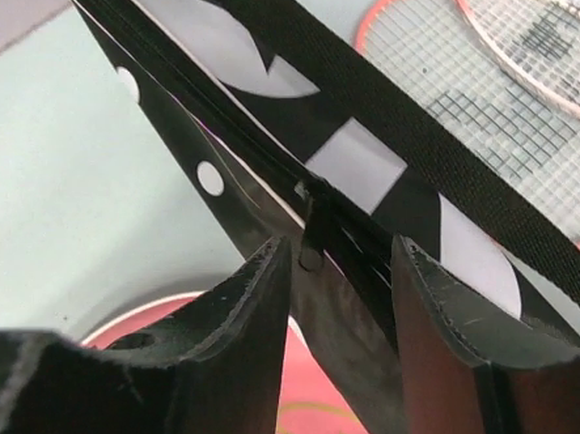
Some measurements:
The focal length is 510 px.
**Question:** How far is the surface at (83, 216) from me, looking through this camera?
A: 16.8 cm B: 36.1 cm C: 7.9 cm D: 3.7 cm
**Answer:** B

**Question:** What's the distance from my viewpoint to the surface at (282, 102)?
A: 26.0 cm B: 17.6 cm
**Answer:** B

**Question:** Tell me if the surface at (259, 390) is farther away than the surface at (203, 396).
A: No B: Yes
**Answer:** B

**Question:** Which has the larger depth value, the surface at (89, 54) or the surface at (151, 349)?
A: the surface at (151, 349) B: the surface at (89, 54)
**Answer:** B

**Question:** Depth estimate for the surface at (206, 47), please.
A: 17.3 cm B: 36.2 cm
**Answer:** A

